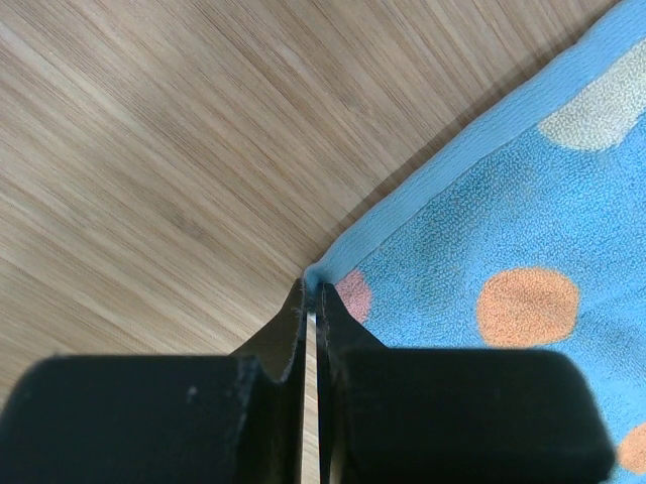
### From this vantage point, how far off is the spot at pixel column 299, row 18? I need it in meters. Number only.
0.112

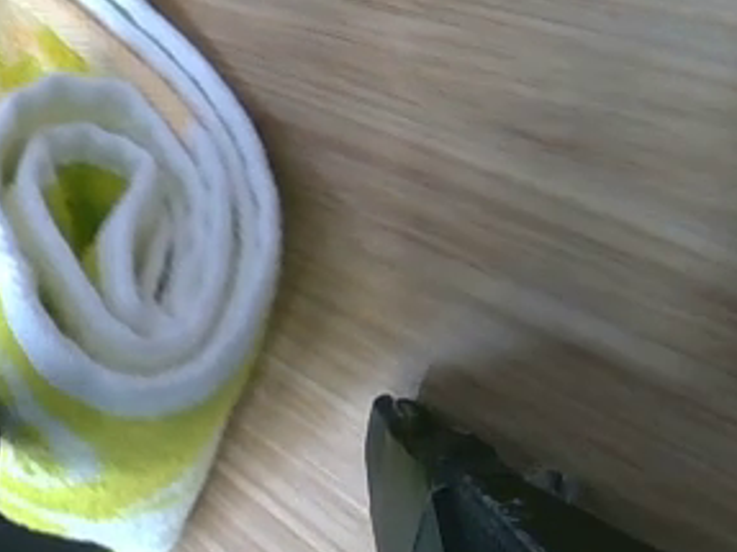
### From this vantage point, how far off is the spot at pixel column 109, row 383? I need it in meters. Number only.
0.136

